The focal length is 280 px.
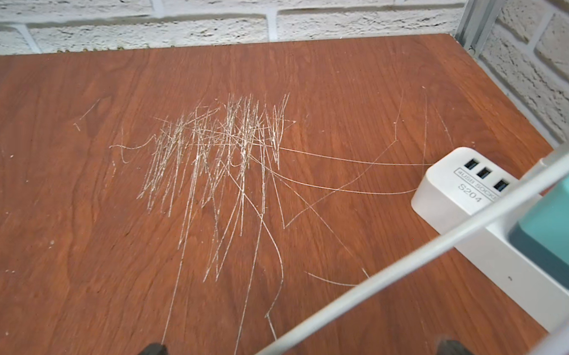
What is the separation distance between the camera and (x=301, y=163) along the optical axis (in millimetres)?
245

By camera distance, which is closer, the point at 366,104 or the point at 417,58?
the point at 366,104

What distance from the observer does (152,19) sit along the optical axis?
386 millimetres

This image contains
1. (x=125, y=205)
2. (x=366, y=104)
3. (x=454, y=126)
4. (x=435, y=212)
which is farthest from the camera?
(x=366, y=104)

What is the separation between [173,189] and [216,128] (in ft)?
0.248

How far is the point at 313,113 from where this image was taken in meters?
0.290

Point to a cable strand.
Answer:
(352, 295)

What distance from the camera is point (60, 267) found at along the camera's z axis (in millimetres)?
194

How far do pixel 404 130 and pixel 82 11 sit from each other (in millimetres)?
401

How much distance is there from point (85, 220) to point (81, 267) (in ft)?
0.125

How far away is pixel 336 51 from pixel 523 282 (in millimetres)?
320

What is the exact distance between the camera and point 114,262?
0.636 ft

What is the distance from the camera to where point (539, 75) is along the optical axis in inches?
12.73

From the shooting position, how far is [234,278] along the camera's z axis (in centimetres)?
18.0

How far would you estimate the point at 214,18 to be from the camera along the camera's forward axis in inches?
15.34

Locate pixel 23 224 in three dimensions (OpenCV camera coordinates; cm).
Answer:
(-18.7, 3.3, 21.8)

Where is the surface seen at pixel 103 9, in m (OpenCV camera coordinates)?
(-0.217, -0.189, 0.376)

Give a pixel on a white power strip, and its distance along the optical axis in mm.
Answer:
(462, 194), 182 mm

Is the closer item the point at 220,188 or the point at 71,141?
the point at 220,188
